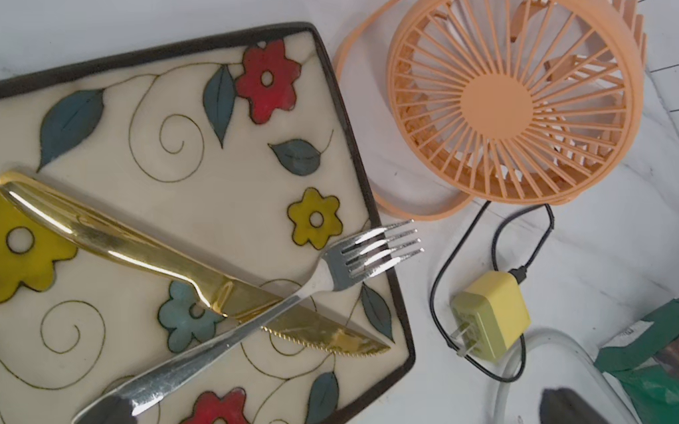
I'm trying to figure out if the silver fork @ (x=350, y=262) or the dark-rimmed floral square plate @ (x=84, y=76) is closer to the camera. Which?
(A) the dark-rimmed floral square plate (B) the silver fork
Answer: A
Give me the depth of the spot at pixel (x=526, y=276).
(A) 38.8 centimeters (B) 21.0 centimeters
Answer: A
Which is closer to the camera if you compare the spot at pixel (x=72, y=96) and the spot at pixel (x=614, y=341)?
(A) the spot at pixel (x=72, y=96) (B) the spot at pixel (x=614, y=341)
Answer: A
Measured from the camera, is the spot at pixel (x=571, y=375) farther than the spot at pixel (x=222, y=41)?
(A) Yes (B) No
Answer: A
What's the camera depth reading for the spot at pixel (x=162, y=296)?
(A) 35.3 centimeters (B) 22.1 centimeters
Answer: B
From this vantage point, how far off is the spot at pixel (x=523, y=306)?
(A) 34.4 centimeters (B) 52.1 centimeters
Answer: A
